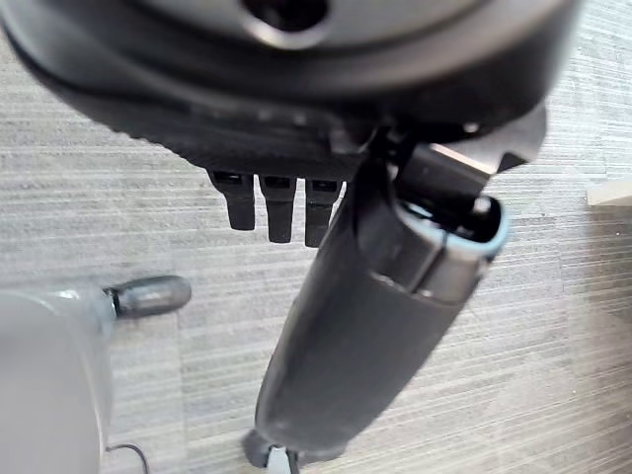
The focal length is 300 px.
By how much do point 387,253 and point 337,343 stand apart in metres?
0.024

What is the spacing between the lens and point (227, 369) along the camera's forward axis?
1.907 feet

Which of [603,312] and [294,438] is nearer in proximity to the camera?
[294,438]

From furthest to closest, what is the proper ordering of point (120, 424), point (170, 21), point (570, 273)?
point (570, 273) → point (120, 424) → point (170, 21)

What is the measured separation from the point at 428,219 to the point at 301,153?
0.031 metres

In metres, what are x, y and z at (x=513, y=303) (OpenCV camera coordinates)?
(0.473, 0.140, 0.764)

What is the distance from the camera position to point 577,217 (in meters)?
0.843

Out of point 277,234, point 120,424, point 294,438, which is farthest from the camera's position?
point 120,424

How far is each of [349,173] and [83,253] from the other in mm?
641

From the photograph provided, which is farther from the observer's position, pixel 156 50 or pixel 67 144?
pixel 67 144

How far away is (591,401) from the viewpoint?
0.798m

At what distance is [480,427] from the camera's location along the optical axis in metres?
0.711

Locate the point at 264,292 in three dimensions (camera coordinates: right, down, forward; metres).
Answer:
(-0.131, 0.089, 0.610)

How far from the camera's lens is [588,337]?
81.4cm

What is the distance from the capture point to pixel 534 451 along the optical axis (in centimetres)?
74.1

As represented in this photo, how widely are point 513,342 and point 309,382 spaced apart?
0.852m

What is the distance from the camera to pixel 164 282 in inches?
21.24

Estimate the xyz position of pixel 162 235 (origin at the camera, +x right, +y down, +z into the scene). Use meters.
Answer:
(-0.319, -0.026, 0.579)

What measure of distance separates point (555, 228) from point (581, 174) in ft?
0.657

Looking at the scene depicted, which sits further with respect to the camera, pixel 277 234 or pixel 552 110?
pixel 552 110

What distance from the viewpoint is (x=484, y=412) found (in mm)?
718

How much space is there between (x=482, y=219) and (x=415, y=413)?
742 mm

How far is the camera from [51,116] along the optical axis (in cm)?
55.7
